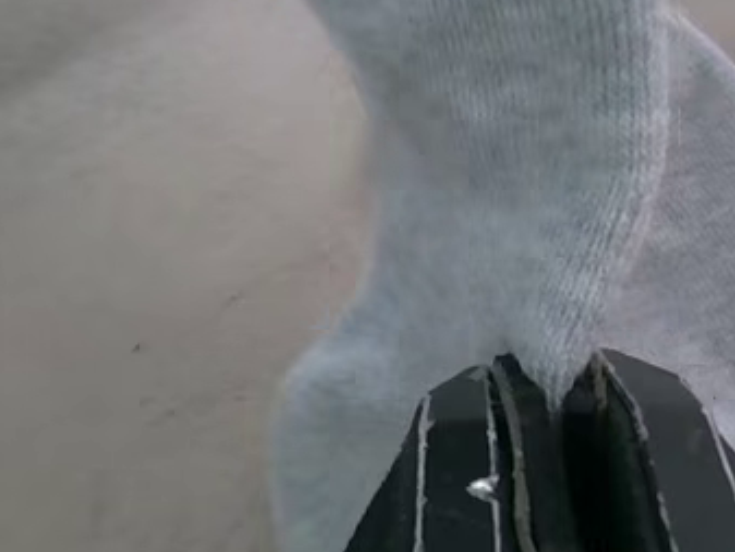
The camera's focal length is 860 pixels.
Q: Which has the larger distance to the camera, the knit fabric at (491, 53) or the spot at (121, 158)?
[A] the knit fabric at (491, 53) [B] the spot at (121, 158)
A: B
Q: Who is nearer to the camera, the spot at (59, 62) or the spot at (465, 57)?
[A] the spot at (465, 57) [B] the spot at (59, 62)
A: A
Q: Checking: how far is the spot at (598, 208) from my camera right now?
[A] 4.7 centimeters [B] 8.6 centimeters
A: B
